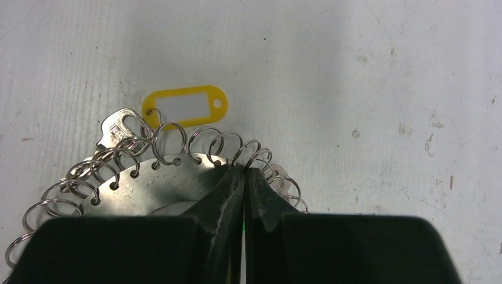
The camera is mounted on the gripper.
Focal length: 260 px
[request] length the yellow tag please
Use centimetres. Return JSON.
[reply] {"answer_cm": 4.9}
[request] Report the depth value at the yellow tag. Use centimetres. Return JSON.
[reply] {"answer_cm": 15.2}
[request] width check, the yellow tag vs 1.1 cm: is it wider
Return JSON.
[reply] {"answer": true}
